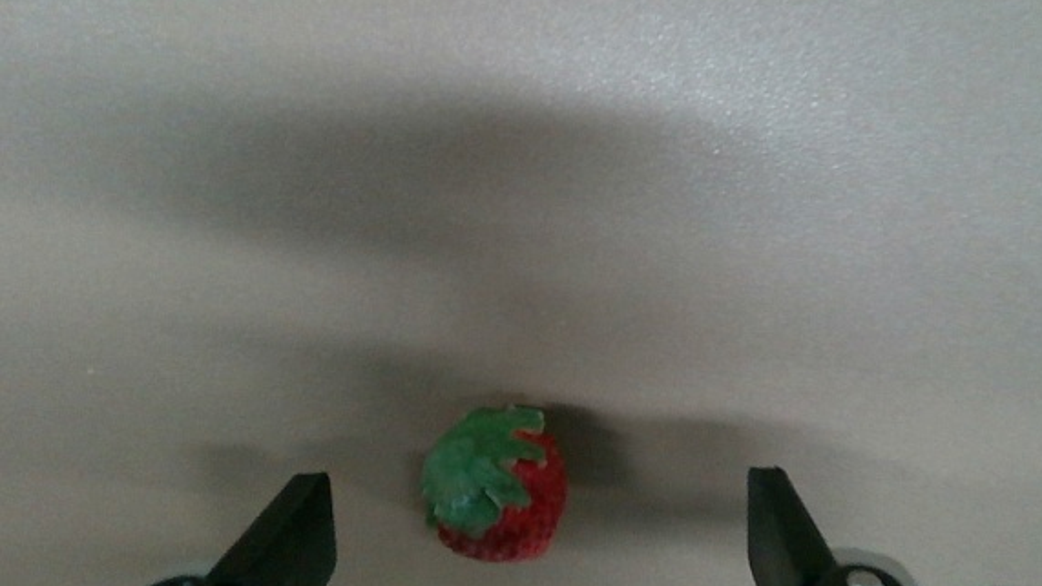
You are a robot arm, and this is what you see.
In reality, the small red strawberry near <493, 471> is 3.0 centimeters wide.
